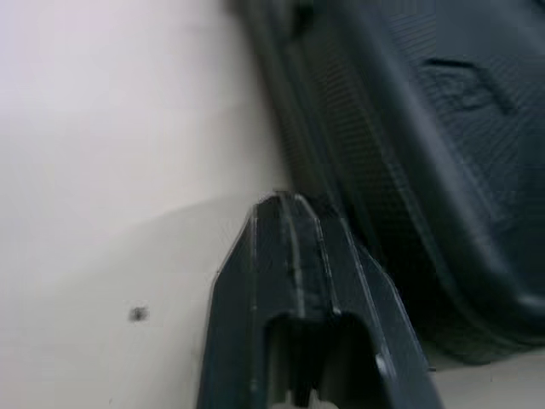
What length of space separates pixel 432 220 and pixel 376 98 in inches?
1.26

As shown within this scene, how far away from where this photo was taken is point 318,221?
68 millimetres

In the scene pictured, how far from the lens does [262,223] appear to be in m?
0.07

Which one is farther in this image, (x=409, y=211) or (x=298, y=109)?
(x=298, y=109)

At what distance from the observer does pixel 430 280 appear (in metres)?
0.07

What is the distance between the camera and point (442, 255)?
6.5 cm

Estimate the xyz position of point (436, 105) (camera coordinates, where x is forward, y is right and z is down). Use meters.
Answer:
(0.087, 0.043, -0.026)

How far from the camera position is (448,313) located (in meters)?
0.07

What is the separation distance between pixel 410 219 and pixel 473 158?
27mm

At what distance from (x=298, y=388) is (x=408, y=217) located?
0.134 feet

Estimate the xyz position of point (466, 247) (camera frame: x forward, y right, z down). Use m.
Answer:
(0.063, 0.037, 0.008)

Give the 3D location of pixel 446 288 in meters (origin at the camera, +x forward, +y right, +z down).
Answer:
(0.065, 0.034, 0.016)

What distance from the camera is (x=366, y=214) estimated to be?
0.08 meters

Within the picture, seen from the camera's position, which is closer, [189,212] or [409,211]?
[409,211]

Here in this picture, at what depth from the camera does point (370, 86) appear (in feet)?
0.27

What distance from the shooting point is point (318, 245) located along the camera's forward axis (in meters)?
0.06

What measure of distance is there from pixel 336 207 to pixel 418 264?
1.04 inches

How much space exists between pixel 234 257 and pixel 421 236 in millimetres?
38

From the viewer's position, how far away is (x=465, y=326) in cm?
6.6

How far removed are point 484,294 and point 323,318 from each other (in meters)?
0.03

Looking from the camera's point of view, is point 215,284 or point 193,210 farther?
point 193,210
